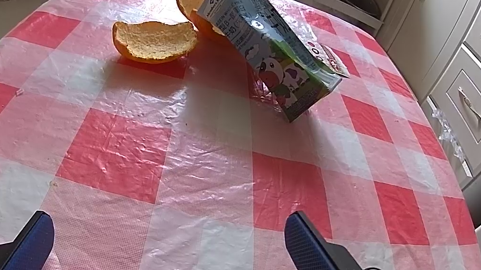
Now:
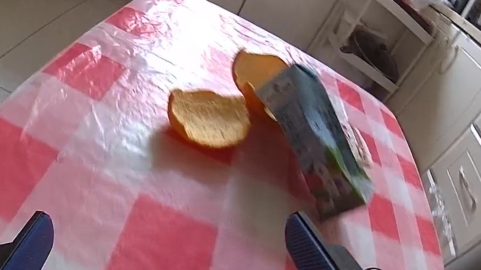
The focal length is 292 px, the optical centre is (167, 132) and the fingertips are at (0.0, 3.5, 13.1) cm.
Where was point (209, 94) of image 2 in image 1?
[156, 25]
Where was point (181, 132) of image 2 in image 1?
[127, 55]
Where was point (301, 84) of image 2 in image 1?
out of view
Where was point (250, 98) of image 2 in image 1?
[198, 22]
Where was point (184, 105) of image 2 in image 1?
[132, 37]
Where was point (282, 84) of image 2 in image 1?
out of view
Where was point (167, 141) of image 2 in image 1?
[119, 67]
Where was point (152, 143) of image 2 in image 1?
[103, 71]
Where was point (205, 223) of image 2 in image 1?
[157, 127]
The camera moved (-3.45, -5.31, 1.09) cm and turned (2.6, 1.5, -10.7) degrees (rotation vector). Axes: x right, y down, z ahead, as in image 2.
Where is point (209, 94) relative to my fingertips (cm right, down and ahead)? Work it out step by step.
Match in image 1: (156, 25)
Lens distortion: too large to triangulate
Depth by eye ≈ 23.7 cm
Right of the camera = (x − centre x) × depth / focal length = (209 − 167) × 23.7 / 292 = 3.4 cm
Down from the camera = (y − centre y) × depth / focal length = (94 − 132) × 23.7 / 292 = -3.1 cm
From the fingertips = (right, down, depth) − fingertips = (3.4, -3.1, 23.7) − (0.0, 3.5, 13.1) = (3.4, -6.6, 10.6) cm
Between the fingers? no
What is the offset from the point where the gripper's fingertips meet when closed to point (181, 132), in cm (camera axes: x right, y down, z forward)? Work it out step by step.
Match in image 1: (127, 55)
Lens distortion: small
With the camera's turn undone = (127, 55) rotated by (-2.6, -1.5, 10.7) degrees = (133, 62)
Parallax in y = 62 − 132 = -70 px
Pixels from centre = 62 − 132 = -70 px
Depth = (focal length × move down − pixels from centre × move ahead) / parallax = (292 × (-5.31) − (-70) × 1.09) / (-70) = (-1550.52 − (-76.3)) / (-70) = -1474.22 / (-70) = 21.1 cm
Right of the camera = (x − centre x) × depth / focal length = (181 − 167) × 21.1 / 292 = 1.0 cm
Down from the camera = (y − centre y) × depth / focal length = (132 − 132) × 21.1 / 292 = 0.0 cm
From the fingertips = (right, down, depth) − fingertips = (1.0, 0.0, 21.1) − (0.0, 3.5, 13.1) = (1.0, -3.5, 8.0) cm
Between the fingers? no
